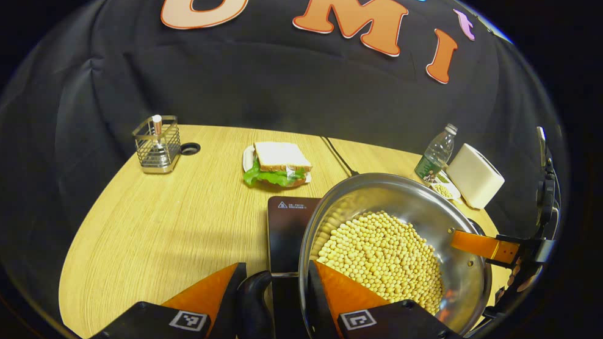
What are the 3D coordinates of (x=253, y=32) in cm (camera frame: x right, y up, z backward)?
(-10.8, 43.2, -39.8)

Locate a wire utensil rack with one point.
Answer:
(158,142)

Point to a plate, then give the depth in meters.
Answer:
(248,158), 0.423 meters

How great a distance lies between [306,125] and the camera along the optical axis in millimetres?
641

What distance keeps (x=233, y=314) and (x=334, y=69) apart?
626mm

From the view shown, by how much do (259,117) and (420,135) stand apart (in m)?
0.662

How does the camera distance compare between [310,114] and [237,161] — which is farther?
[310,114]

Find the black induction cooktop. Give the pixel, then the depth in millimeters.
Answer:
(288,225), 254 millimeters

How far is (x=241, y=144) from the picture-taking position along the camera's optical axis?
0.490m

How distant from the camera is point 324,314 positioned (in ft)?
0.230

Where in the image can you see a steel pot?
(417, 198)

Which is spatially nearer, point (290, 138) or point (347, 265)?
point (347, 265)

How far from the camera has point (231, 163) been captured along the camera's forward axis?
41.1cm

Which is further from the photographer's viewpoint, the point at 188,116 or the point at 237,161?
the point at 188,116

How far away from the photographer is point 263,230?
0.287 m

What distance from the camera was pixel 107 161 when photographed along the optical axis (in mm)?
419

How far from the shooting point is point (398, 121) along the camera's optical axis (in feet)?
2.176

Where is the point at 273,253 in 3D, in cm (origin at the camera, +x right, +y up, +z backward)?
(-3.0, -11.4, -21.3)

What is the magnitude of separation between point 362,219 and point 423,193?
108 mm

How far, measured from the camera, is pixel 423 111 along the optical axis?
0.645 metres

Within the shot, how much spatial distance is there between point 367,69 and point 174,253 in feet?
2.255
